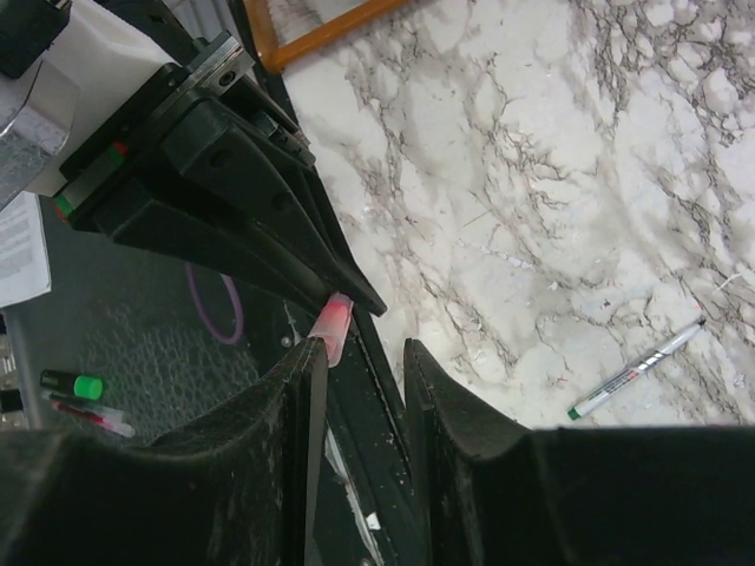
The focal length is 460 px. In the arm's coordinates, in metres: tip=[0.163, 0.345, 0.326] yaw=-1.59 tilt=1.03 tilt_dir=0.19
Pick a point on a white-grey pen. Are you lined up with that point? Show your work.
White-grey pen: pixel (669, 347)
Going straight down, the gripper lands at: (485, 344)
Error right in the picture ≈ 0.153 m
Error up in the picture ≈ -0.005 m
Picture right, in the arm's axes = (cos(yaw), sin(yaw)) = (cos(-1.59), sin(-1.59)) = (-0.019, -1.000)
Picture up, in the arm's axes = (-sin(yaw), cos(yaw)) = (1.000, -0.019)
Move = error right × picture right + error up × picture up = 0.153 × (-0.019, -1.000) + (-0.005) × (1.000, -0.019) = (-0.008, -0.153) m
Goal = tip + move = (0.163, 0.345) + (-0.008, -0.153) = (0.155, 0.192) m
Distance to move = √((-0.008)² + (-0.153)²) = 0.153 m
Lined up (within 0.02 m)? 0.153 ≥ 0.02, so no
